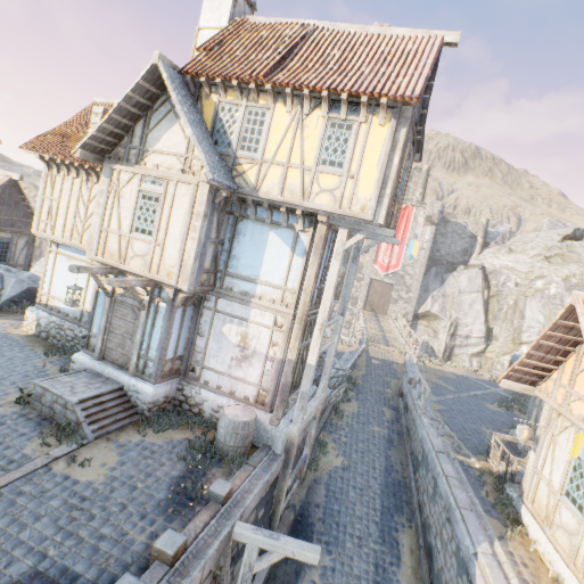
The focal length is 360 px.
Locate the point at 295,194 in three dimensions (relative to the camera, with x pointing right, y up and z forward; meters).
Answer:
(0.11, 2.66, 9.75)

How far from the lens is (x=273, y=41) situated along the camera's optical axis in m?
10.9

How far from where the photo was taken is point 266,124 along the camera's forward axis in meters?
9.93

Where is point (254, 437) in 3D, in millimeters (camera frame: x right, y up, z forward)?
(-1055, -4215, 10923)

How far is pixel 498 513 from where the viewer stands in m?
9.99

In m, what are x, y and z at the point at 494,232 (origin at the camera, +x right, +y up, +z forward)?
(26.06, 7.63, 44.63)

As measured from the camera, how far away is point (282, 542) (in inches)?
296

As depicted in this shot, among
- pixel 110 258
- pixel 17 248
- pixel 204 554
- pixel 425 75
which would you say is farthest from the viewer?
pixel 17 248

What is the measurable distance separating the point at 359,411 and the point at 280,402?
9127mm

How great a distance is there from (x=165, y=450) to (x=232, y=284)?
4742 mm

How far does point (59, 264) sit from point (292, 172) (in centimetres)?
1078

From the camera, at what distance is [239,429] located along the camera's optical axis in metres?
9.86

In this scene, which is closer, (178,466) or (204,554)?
(204,554)

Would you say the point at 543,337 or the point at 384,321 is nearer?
the point at 543,337

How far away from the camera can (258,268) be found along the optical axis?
1085cm

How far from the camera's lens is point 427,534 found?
11610 mm

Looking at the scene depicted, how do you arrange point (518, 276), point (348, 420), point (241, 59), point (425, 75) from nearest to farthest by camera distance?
1. point (425, 75)
2. point (241, 59)
3. point (348, 420)
4. point (518, 276)

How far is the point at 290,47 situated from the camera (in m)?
10.3

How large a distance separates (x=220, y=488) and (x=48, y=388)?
17.9ft

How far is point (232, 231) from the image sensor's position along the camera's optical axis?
11.0m

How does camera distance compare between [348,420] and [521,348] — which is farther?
[521,348]

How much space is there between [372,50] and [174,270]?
8.58 meters

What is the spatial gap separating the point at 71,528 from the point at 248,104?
33.9 feet
